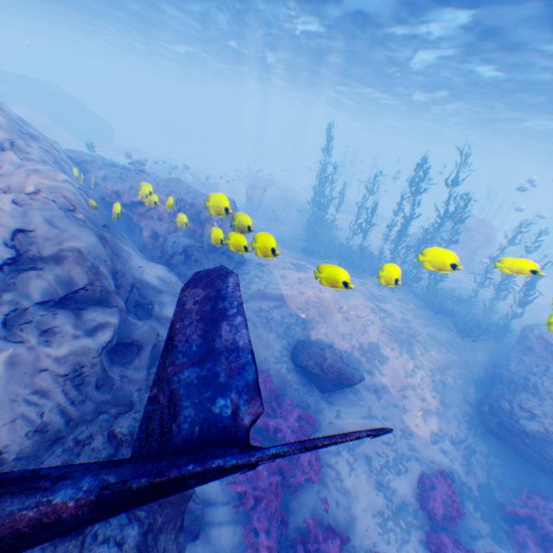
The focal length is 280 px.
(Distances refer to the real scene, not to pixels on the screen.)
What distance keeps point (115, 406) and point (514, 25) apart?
19.4 m

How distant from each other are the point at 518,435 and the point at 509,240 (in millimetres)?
9863

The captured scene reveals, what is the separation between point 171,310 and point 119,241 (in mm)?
2745

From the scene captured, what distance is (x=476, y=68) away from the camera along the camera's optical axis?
639 inches

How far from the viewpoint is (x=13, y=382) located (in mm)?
4754

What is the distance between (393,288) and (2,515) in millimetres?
16732

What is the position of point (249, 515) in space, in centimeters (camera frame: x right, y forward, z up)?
(-68, 691, -597)

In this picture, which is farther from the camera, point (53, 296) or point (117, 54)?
point (117, 54)

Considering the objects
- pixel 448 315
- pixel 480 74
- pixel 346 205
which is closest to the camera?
pixel 448 315

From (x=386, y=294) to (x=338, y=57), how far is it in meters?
17.4

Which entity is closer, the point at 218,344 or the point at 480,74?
the point at 218,344

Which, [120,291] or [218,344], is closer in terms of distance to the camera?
[218,344]

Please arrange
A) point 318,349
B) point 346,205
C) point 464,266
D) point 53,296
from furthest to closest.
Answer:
point 346,205 → point 464,266 → point 318,349 → point 53,296

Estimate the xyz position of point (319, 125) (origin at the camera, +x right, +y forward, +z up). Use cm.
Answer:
(1166, 7538, 4110)

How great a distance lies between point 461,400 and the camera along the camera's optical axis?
10891 mm

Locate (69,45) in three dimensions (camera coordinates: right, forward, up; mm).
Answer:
(-33656, 44969, 37591)

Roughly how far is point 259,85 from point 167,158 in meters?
16.9

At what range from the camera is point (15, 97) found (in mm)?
31312

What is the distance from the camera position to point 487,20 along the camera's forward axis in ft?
37.6

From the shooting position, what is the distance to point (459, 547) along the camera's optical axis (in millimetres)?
7414

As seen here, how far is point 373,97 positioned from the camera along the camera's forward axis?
29.0 m

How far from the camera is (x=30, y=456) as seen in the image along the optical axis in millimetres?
4809

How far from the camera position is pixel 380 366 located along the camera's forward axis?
11211 mm
